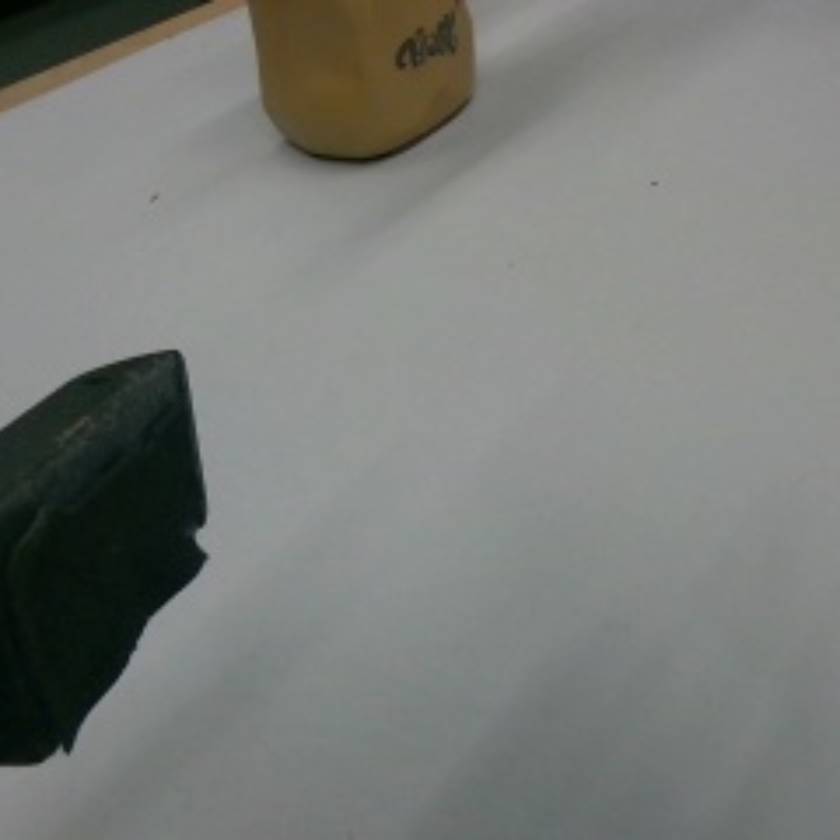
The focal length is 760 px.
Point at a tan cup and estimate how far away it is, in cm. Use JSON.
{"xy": [362, 61], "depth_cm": 25.4}
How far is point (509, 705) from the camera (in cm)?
13.5
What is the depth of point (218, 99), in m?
0.341
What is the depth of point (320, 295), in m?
0.227
